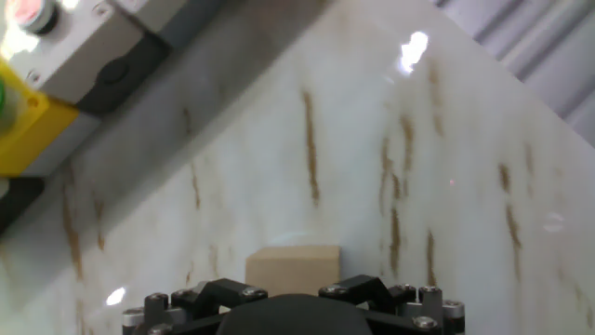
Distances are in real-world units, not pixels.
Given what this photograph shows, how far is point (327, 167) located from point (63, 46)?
7.60 inches

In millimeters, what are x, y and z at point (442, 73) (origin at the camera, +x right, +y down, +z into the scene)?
(106, -67, 315)

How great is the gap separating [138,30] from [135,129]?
85 millimetres

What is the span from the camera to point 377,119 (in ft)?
1.04

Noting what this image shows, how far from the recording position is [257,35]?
13.15 inches

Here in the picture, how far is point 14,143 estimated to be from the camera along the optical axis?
27.8 cm

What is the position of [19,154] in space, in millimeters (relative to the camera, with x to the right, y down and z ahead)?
(-193, -7, 289)

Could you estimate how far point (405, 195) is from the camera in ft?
1.02

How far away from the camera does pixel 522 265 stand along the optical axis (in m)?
0.30

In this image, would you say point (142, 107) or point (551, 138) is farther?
point (142, 107)

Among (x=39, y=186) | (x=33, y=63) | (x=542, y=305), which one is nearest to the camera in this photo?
(x=33, y=63)

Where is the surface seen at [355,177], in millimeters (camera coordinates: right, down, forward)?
(42, 10, 316)

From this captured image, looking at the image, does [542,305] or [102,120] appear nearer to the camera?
[542,305]

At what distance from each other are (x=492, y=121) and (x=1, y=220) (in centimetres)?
37.5

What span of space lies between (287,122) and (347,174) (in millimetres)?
61

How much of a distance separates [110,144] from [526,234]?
323 millimetres

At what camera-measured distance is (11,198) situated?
1.009 ft

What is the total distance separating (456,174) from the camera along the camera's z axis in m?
0.31

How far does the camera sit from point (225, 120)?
1.088 feet

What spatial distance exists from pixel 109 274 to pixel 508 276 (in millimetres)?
299

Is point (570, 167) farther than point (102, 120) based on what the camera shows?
No

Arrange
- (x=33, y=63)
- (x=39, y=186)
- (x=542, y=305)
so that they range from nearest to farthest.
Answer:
(x=33, y=63) → (x=542, y=305) → (x=39, y=186)

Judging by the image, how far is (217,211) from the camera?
326 millimetres
